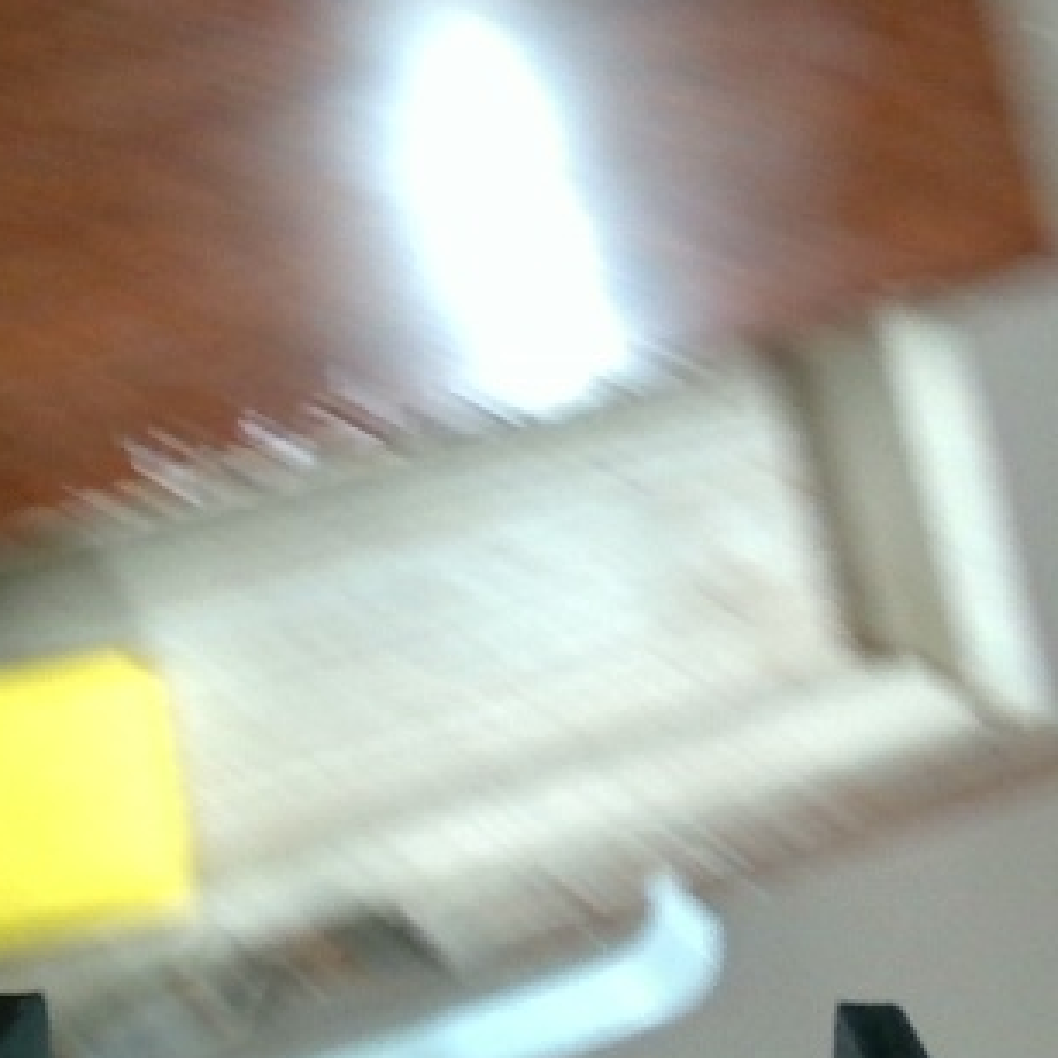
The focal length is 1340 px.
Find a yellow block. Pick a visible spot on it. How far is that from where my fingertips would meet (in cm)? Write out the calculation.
Where the fingertips would meet: at (455, 1035), depth ≈ 16.4 cm
Yellow block: at (32, 777), depth ≈ 26.3 cm
Forward = object depth − fingertip depth = 26.3 − 16.4 = 9.9 cm
Right of the fingertips ≈ -9.0 cm
Down from the fingertips ≈ -1.5 cm
Distance = √(forward² + right² + down²) = √(9.9² + (-9.0)² + (-1.5)²) = 13.5 cm
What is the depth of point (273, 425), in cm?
22.5
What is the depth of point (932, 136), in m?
0.251
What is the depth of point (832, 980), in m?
0.466
